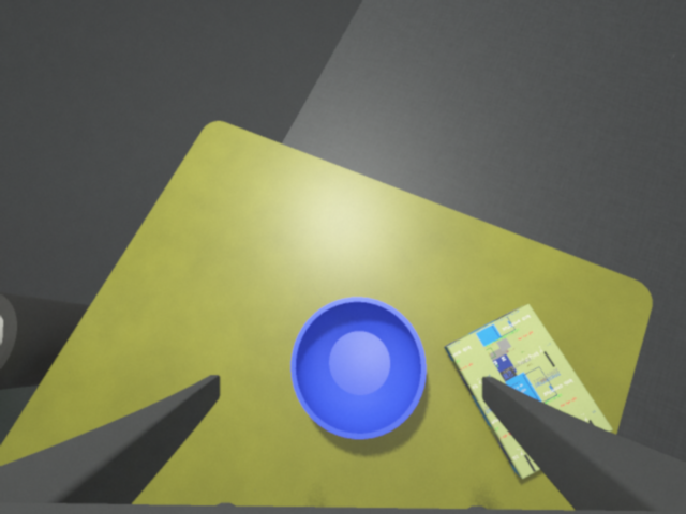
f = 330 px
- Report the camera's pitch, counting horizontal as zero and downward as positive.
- About 74 deg
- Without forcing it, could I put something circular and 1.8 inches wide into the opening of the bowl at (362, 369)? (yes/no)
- Yes
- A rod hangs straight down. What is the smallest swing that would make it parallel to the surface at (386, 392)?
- About 54 deg
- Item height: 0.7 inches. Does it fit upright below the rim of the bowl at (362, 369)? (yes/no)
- Yes
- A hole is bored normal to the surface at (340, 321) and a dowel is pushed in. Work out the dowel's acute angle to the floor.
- About 46 deg
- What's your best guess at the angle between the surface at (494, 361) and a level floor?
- About 0 deg
